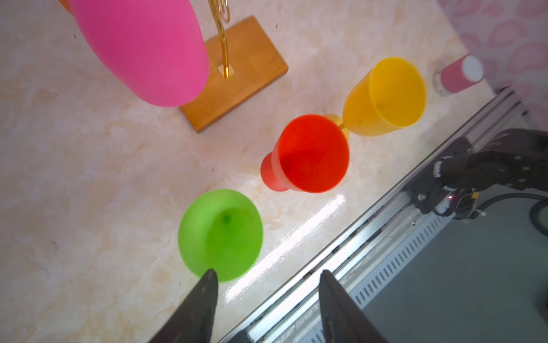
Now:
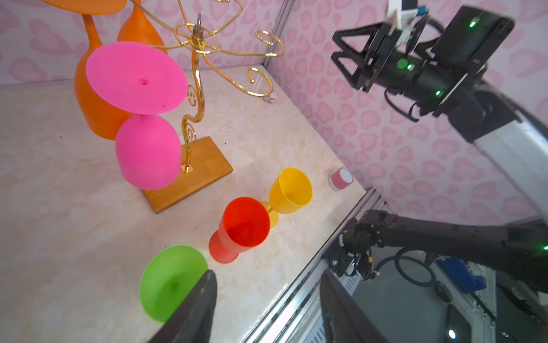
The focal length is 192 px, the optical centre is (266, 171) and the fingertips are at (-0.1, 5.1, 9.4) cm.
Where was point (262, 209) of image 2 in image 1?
[337, 132]
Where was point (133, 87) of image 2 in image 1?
out of view
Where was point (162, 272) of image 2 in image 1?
[206, 210]
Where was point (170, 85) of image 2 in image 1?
out of view
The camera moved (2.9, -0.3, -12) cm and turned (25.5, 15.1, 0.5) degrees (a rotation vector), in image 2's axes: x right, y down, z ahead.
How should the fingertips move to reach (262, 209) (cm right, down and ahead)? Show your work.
Same point in image 1: (337, 132)
Lens distortion: small
Corrected for the turn = (337, 132) rotated by (-25.5, -15.1, -0.5) degrees = (283, 219)
Shift in x = 283 - 262 = 21 px
Pixels from centre = 283 - 266 = 17 px
Depth = (focal length · move right - pixels from centre · move ahead) / shift = (192 · 2.9 - 17 · (-12)) / 21 = (556.8 - (-204)) / 21 = 760.8 / 21 = 36.2 cm
Right of the camera ≈ -0.8 cm
Down from the camera ≈ 6.7 cm
Offset = (right, down, depth) - fingertips = (-0.8, 6.7, 36.2) - (-0.1, 5.1, 9.4) = (-0.7, 1.6, 26.8) cm
If I closed now, would that point be between the fingertips? no
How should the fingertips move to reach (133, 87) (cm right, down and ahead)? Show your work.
Same point in image 1: out of view, so can't triangulate
Estimated depth ≈ 16.7 cm
Right of the camera ≈ -11.6 cm
Down from the camera ≈ -6.9 cm
Offset = (right, down, depth) - fingertips = (-11.6, -6.9, 16.7) - (-0.1, 5.1, 9.4) = (-11.5, -12.0, 7.3) cm
If I closed now, would that point be between the fingertips? no
